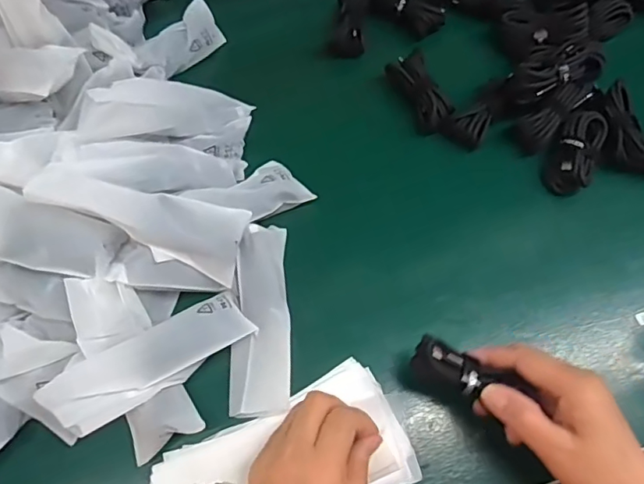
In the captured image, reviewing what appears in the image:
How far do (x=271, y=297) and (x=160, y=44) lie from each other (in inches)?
10.47

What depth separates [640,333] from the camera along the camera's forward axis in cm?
40.6

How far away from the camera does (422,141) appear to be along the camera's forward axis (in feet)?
1.535

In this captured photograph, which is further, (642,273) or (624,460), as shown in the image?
(642,273)

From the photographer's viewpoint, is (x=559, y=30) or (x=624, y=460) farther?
(x=559, y=30)

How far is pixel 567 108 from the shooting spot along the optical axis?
1.471ft

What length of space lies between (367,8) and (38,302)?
40.0cm

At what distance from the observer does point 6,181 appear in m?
0.359

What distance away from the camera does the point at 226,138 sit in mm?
450

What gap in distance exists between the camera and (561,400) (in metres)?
0.314

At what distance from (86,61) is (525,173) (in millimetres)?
390

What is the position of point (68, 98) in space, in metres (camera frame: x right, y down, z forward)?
(-0.214, -0.121, 0.435)

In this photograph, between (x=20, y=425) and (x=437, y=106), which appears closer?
(x=20, y=425)

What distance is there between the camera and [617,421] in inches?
12.40

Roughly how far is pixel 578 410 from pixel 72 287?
35.1 centimetres

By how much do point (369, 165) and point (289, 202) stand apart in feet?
0.283

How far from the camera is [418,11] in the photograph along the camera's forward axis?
498 millimetres

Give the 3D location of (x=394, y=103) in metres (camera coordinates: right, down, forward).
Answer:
(0.068, -0.131, 0.488)

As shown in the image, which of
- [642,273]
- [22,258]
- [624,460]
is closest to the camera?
[624,460]

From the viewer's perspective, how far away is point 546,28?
0.467 meters

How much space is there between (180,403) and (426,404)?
0.607 ft

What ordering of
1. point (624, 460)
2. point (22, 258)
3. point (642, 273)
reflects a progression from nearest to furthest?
point (624, 460)
point (22, 258)
point (642, 273)

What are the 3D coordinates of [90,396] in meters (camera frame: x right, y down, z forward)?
(-0.160, 0.107, 0.357)
